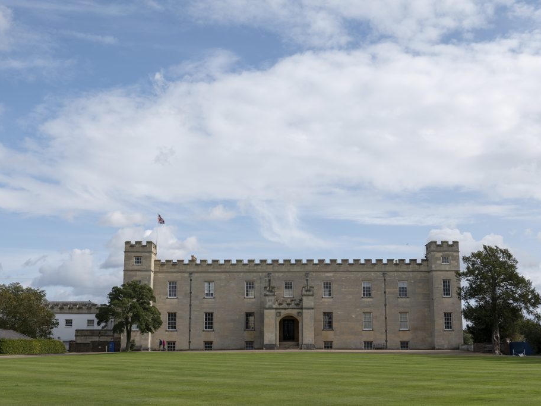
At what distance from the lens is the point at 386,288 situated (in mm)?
64423

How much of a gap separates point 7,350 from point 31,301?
61.6 feet

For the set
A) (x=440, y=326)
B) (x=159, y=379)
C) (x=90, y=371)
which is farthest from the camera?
(x=440, y=326)

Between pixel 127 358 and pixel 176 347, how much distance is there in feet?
82.6

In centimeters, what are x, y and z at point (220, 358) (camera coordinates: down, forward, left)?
(965, 3830, 310)

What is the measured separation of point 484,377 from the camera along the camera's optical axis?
21281 mm

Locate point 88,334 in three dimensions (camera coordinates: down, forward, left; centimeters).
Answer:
(1287, 6042, 1787)

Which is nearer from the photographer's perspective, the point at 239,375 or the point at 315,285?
the point at 239,375

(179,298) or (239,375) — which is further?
(179,298)

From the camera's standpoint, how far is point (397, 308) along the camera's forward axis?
64.0 meters

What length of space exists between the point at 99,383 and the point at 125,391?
110 inches

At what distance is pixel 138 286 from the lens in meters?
55.5

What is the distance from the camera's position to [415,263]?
6478 cm

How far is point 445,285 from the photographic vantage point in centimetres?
6320

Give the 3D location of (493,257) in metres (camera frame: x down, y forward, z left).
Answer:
(4.50, 51.07, -18.57)

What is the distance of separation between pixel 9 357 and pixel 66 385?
26.6 m

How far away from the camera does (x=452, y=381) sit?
19323 millimetres

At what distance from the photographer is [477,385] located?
1802 centimetres

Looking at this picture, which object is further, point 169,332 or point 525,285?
point 169,332

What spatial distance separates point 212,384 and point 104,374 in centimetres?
666

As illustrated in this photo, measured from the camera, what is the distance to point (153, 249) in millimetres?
65015

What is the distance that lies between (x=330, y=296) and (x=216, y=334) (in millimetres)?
12544

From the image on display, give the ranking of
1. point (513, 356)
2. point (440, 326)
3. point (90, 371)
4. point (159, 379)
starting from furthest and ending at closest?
point (440, 326), point (513, 356), point (90, 371), point (159, 379)
